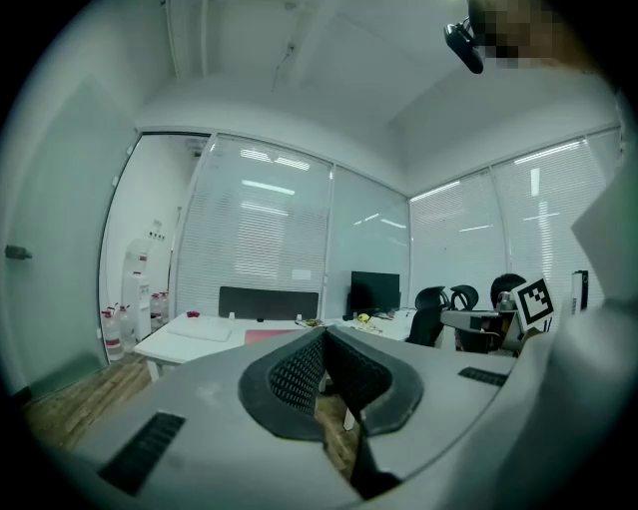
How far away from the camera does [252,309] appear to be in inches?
42.09

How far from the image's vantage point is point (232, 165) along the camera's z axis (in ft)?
3.60

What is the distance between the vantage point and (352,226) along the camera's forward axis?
1.52m

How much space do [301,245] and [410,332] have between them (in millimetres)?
1073

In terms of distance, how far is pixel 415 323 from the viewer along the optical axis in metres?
0.82

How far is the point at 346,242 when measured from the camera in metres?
1.48

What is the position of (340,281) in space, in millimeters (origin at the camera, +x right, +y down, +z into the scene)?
(210, 259, 1420)

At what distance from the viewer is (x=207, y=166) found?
1011 millimetres

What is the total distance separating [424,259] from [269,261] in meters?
1.80

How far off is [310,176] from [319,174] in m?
0.12

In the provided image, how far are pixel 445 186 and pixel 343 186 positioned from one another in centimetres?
129.4

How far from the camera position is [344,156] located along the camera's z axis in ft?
5.08

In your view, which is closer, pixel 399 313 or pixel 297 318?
pixel 297 318

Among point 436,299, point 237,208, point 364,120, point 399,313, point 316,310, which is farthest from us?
point 364,120

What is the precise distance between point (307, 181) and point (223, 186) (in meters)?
0.75

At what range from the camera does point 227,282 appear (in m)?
1.04

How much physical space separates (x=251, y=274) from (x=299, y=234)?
0.53 metres

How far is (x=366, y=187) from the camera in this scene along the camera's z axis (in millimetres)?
1647

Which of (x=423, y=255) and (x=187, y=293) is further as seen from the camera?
(x=423, y=255)

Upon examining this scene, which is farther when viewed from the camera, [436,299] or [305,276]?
[305,276]

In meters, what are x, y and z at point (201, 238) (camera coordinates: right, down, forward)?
(-0.906, -0.129, 0.988)

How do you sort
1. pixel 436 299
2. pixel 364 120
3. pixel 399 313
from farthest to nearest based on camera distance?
pixel 364 120 → pixel 399 313 → pixel 436 299

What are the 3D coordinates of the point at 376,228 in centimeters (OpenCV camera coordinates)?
(66.4, -31.0, 164.9)
